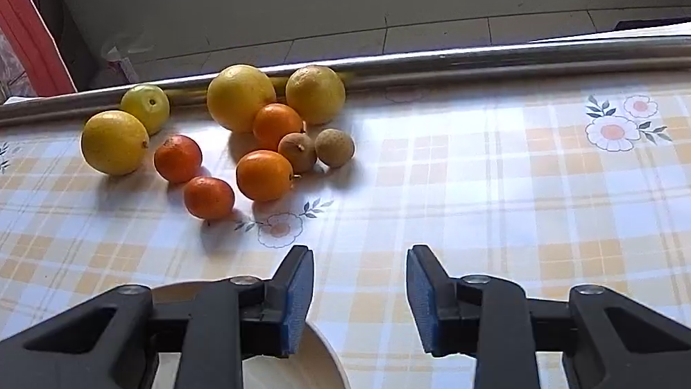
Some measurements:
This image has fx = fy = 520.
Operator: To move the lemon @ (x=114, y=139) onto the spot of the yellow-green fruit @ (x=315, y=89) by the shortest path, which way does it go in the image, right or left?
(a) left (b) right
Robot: (b)
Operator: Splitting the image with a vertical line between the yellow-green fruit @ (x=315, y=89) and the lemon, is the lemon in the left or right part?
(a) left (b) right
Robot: (a)
